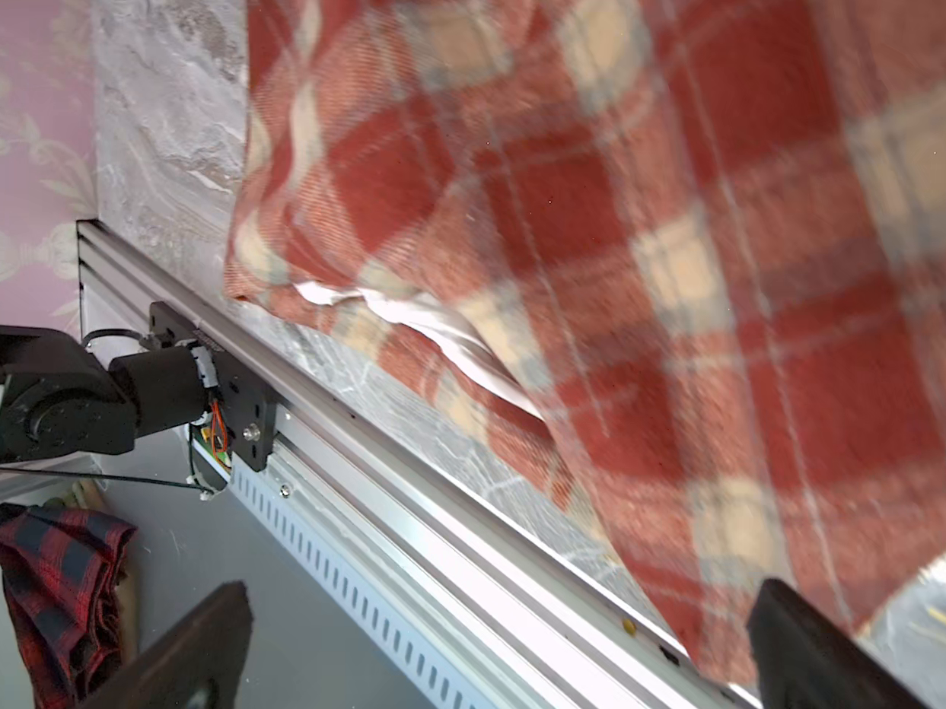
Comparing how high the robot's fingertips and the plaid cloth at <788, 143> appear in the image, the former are lower.
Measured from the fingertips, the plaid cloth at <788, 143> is 14.9 cm away.
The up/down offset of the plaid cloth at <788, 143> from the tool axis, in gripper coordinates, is 6.3 cm up.
